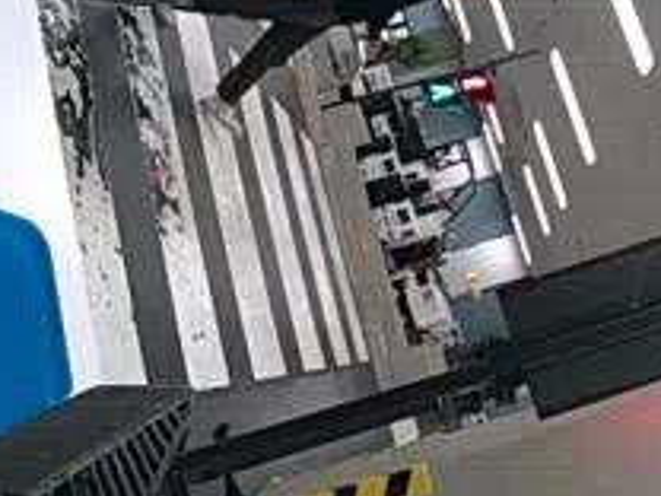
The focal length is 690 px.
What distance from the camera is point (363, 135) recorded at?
7241mm

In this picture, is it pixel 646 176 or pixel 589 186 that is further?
pixel 589 186

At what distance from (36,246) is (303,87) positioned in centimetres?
678.0

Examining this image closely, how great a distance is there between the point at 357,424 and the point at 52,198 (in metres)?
1.181

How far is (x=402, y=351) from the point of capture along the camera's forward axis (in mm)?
7227

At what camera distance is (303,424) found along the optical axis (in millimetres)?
1724

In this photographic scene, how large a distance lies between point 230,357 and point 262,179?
1.688 m

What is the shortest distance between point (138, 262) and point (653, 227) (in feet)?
13.748

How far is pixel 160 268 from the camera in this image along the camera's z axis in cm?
277.7

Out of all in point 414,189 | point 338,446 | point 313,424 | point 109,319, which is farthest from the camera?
point 414,189

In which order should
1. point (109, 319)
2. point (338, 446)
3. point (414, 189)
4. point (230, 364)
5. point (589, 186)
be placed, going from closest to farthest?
point (109, 319) < point (230, 364) < point (338, 446) < point (589, 186) < point (414, 189)

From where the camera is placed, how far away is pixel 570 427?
2281 millimetres

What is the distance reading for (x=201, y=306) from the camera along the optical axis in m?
3.065

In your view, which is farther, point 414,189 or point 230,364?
point 414,189

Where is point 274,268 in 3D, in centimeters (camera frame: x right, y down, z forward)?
(-31.8, 11.9, 434.0)

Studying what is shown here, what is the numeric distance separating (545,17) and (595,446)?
17.474ft

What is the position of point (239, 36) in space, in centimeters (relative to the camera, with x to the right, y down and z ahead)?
(-66.1, -158.2, 520.8)

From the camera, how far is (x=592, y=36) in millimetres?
5304

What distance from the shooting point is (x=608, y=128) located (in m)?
5.645

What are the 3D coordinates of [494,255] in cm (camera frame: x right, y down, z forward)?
(250.8, 12.5, 1035.2)

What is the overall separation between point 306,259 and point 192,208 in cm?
207.0

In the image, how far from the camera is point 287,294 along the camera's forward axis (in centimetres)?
444.2

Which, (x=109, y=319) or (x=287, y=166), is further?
(x=287, y=166)
